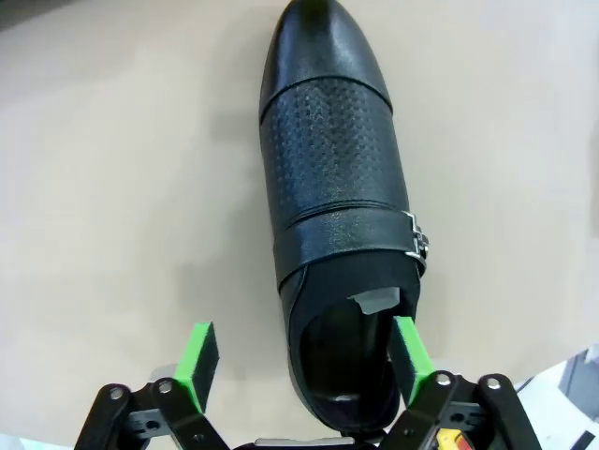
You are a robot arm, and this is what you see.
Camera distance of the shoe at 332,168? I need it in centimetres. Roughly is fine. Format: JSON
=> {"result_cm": 16}
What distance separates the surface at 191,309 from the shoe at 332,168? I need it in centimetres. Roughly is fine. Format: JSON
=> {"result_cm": 15}
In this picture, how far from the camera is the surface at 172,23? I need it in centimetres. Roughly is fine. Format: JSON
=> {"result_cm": 19}
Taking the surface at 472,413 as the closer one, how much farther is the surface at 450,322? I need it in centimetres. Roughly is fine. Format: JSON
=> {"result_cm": 19}
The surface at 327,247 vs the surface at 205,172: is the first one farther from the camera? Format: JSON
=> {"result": false}
